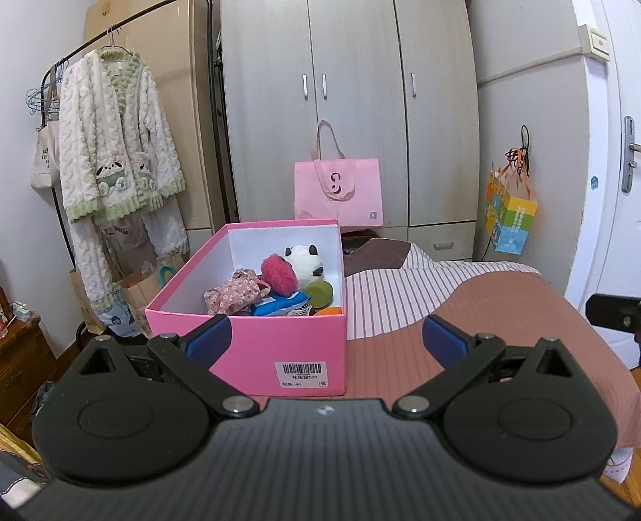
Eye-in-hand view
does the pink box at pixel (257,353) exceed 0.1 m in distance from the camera Yes
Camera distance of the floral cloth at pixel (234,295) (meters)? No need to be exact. Around 0.35 m
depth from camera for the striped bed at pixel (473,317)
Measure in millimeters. Around 393 mm
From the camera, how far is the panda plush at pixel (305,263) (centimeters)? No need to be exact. Around 46 cm
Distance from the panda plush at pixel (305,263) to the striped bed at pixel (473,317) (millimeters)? Around 269 mm
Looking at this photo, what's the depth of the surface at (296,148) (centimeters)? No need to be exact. Around 107 cm
